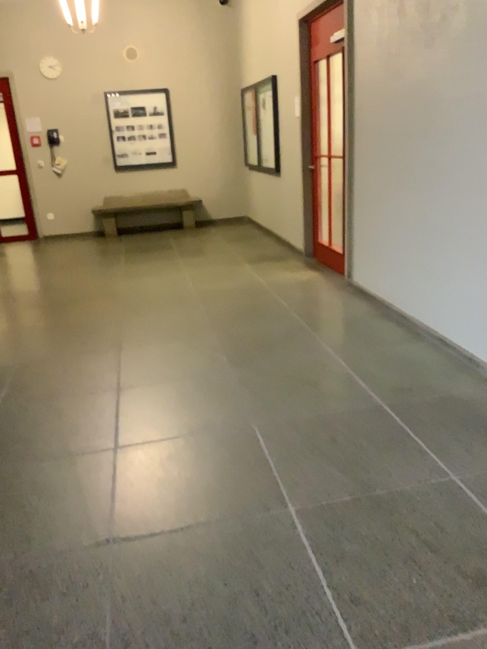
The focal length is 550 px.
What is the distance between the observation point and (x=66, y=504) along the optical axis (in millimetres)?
2252

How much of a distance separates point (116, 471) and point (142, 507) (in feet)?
0.98

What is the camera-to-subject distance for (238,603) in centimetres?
171

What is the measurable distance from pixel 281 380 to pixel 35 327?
7.51 ft

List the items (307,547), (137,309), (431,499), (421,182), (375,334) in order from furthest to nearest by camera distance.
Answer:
(137,309)
(375,334)
(421,182)
(431,499)
(307,547)

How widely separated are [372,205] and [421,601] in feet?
10.6

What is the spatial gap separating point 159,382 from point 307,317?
1454mm

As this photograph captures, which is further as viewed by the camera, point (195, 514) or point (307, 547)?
point (195, 514)

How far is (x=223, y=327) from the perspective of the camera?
413cm

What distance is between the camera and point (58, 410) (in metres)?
3.04

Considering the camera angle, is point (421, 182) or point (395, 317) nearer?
point (421, 182)

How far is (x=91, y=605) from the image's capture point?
5.72ft

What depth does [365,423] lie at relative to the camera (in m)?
2.69

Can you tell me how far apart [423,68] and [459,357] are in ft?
5.83

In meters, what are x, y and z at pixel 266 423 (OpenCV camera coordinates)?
(0.12, 0.53, 2.75)

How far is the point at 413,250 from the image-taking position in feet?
12.3

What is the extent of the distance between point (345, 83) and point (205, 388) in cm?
293

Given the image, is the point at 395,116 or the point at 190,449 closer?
the point at 190,449

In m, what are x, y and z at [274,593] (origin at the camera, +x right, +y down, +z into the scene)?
(0.10, 0.88, 1.74)

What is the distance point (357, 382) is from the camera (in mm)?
3115

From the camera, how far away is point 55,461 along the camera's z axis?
2.56 metres

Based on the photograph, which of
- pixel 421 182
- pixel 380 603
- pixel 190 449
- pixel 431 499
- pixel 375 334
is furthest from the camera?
pixel 375 334

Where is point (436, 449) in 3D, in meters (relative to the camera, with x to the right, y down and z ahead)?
(0.86, 0.59, 2.43)
